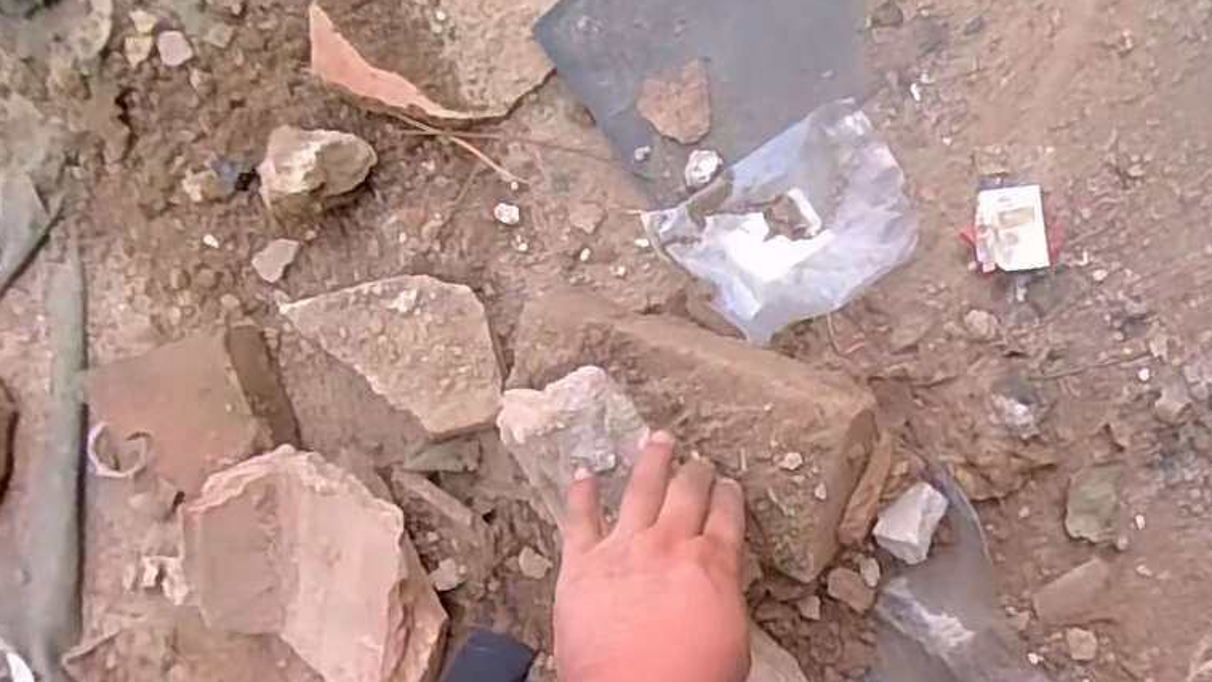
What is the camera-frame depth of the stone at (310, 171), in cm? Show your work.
Edges: (257, 172), (376, 153)
True span parallel to the image plane ≈ 8.2 cm
Span in the image = √((376 − 257)² + (172 − 153)²) = 121 px
Focal length ≈ 890 px
Distance from the camera = focal length × true span / span in the image = 890 × 8.2 / 121 = 60.3 cm
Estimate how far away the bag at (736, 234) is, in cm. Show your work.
Edges: (673, 262), (880, 134)
True span parallel to the image plane ≈ 16.6 cm
Span in the image = √((880 − 673)² + (262 − 134)²) = 243 px
Distance from the camera = focal length × true span / span in the image = 890 × 16.6 / 243 = 60.8 cm
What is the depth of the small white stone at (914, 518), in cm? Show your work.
Edges: (928, 482), (897, 558)
True span parallel to the image plane ≈ 5.0 cm
Span in the image = √((928 − 897)² + (558 − 482)²) = 82 px
Distance from the camera = focal length × true span / span in the image = 890 × 5.0 / 82 = 54.3 cm
